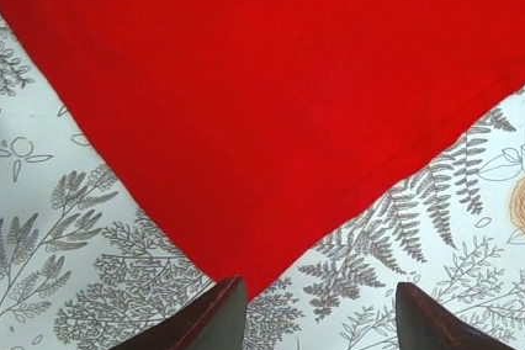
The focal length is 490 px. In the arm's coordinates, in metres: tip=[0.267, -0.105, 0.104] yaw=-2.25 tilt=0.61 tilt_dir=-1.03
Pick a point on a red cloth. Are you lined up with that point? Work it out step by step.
Red cloth: at (260, 79)
Going straight down, the gripper lands at: (278, 216)
Offset right in the image ~ -0.007 m
Offset up in the image ~ 0.063 m
Image right, in the arm's axes = (cos(yaw), sin(yaw)) = (cos(-2.25), sin(-2.25)) = (-0.628, -0.778)
Image up, in the arm's axes = (-sin(yaw), cos(yaw)) = (0.778, -0.628)
Move = offset right * image right + offset up * image up = -0.007 * (-0.628, -0.778) + 0.063 * (0.778, -0.628) = (0.053, -0.034) m
New position = tip + move = (0.267, -0.105) + (0.053, -0.034) = (0.320, -0.139) m
Length of the move = sqrt(0.053**2 + (-0.034)**2) = 0.063 m
Lined up (within 0.02 m)? 0.063 >= 0.02, so no
